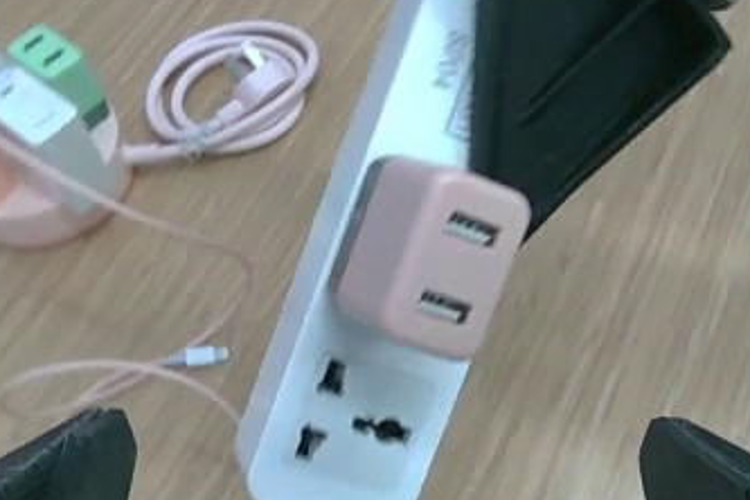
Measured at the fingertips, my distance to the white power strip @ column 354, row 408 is 3.3 inches.
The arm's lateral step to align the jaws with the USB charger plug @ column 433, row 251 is 0.4 inches right.
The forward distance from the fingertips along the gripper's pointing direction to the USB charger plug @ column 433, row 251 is 2.0 inches.
